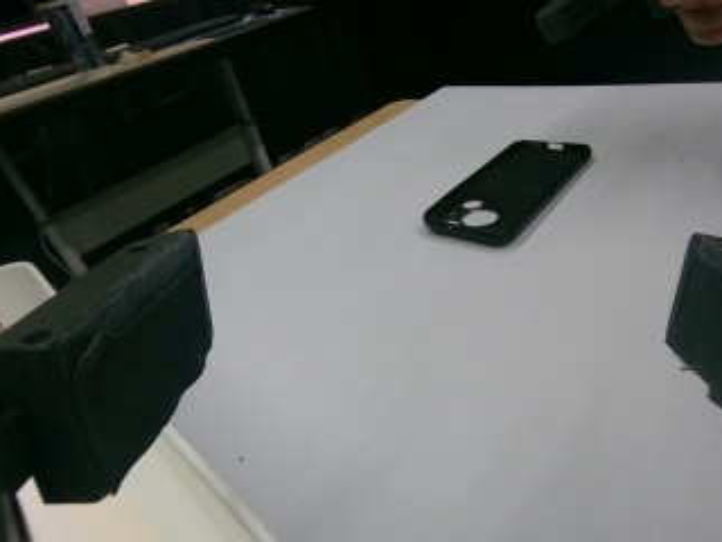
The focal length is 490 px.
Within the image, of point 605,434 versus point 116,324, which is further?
point 605,434

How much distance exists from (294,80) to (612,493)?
2.561 metres

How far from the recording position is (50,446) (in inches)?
2.55

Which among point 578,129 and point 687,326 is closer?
point 687,326

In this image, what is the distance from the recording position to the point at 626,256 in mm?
304

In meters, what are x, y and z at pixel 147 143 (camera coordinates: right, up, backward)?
(-0.849, 0.512, -2.038)

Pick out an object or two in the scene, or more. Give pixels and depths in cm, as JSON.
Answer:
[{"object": "case", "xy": [511, 190], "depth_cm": 40.7}]

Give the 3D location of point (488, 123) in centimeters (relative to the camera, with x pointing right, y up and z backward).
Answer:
(14.8, 17.1, -55.6)

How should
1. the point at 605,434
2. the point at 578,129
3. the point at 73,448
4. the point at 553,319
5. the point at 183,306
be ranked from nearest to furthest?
the point at 73,448 → the point at 183,306 → the point at 605,434 → the point at 553,319 → the point at 578,129

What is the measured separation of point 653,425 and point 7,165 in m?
1.678

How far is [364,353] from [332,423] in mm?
51

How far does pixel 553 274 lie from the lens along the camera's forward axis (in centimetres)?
30.9

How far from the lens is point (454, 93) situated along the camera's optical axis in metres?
0.678

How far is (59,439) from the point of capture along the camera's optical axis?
64mm

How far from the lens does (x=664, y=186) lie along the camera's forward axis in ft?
1.176

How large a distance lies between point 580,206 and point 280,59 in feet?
7.636

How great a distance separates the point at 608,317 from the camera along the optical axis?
0.266 metres

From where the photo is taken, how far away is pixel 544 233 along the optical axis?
0.350 m
